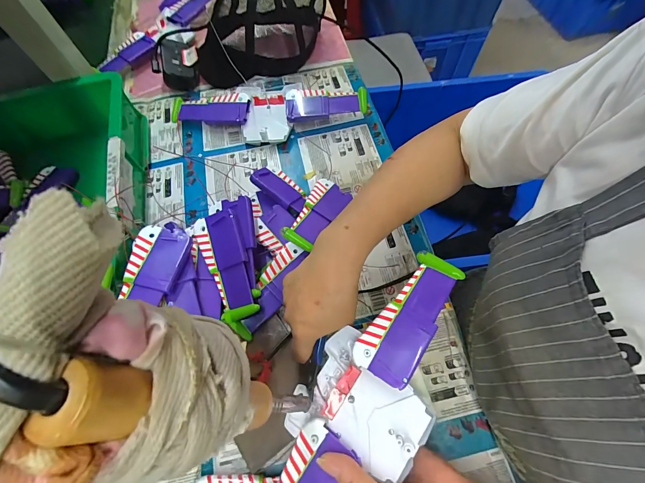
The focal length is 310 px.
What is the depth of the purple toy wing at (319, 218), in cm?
37.6
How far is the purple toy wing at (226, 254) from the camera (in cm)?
33.4
